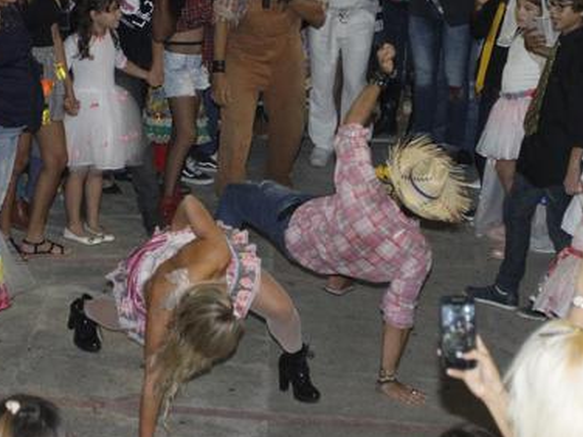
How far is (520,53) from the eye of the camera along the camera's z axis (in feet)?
26.5

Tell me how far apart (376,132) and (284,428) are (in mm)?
4185

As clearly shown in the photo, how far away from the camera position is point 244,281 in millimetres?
5985

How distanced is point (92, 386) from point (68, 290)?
1.10 m

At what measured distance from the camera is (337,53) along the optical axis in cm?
954

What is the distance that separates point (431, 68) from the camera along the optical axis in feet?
31.3

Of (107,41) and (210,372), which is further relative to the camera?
(107,41)

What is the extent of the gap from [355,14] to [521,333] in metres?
2.88

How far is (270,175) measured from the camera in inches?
353

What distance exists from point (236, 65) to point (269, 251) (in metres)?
1.18

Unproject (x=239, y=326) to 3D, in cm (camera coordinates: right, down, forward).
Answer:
(-19, 40, 542)

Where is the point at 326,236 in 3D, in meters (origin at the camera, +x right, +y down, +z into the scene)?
(0.15, 0.08, 6.33)

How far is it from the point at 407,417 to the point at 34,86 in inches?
103

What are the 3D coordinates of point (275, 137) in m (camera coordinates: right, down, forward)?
(-0.10, -0.49, 8.78)

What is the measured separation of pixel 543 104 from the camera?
7341 mm

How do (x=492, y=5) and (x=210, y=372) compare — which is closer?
(x=210, y=372)

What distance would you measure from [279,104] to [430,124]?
4.47 ft

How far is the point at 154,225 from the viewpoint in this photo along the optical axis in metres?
8.26

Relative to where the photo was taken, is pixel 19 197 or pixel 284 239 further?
pixel 19 197

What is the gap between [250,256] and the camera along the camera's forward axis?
19.9 feet

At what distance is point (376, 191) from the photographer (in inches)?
243
